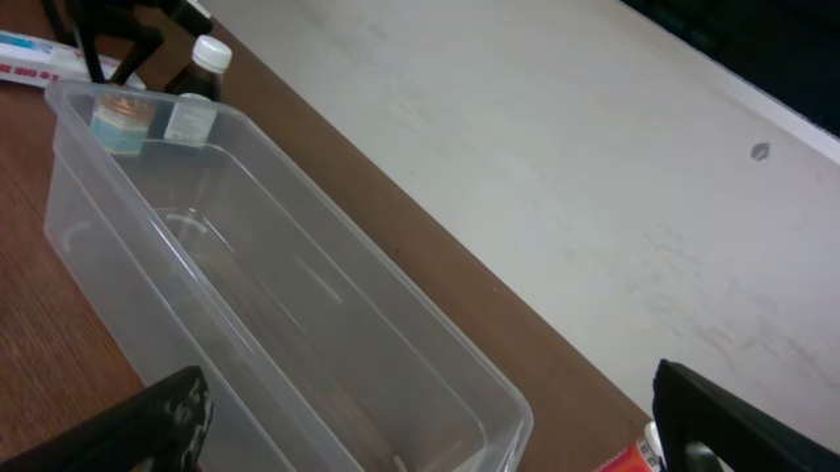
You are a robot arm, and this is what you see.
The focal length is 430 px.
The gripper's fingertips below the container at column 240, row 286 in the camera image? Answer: yes
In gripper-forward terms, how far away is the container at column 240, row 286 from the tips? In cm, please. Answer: 21.3 cm
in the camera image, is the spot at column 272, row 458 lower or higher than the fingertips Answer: lower
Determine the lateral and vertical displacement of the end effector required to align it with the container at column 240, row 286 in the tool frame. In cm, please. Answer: 13.9 cm left; 10.4 cm down
